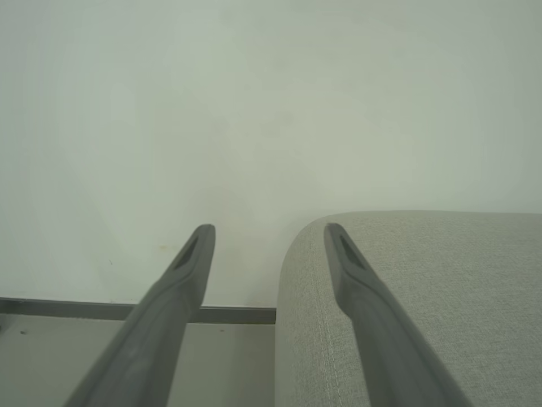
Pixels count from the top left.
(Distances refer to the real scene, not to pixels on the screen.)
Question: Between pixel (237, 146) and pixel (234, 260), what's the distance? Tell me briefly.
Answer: Close to 22.8 centimeters.

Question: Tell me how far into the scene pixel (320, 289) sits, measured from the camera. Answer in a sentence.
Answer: It's about 28.6 centimeters away.

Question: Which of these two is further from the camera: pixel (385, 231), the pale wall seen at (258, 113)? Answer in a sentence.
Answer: I think the pale wall seen at (258, 113).

